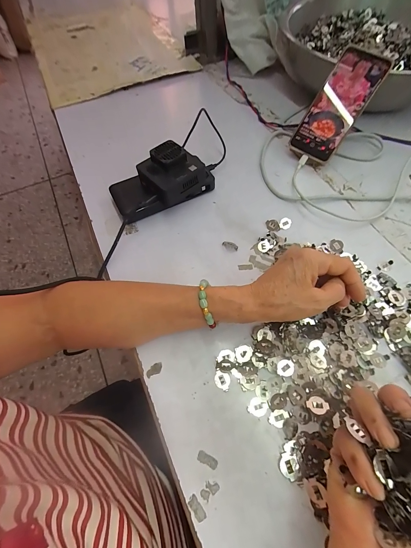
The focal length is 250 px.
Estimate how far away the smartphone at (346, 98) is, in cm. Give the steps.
Edge pixels: (373, 53), (308, 158)
True size parallel to the image plane ≈ 18.9 cm
Apparent size = √((373 − 308)² + (158 − 53)²) = 123 px
Distance = focal length × true size / apparent size = 250 × 18.9 / 123 = 38.4 cm
